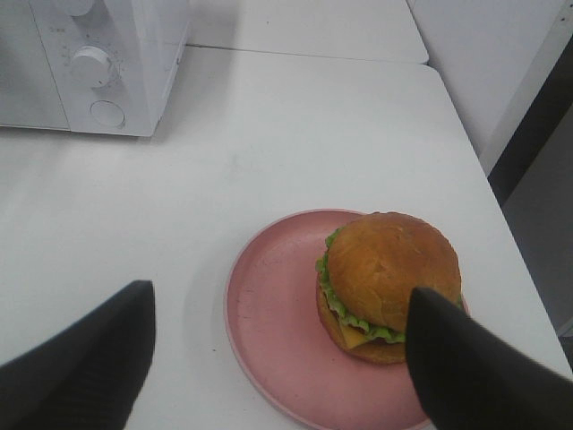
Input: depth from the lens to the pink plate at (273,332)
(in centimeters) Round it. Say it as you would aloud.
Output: thirty-five centimetres
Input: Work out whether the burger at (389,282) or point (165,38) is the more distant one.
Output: point (165,38)
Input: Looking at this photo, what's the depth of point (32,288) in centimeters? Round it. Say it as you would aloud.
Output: forty centimetres
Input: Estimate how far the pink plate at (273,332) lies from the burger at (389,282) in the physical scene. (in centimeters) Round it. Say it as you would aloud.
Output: eleven centimetres
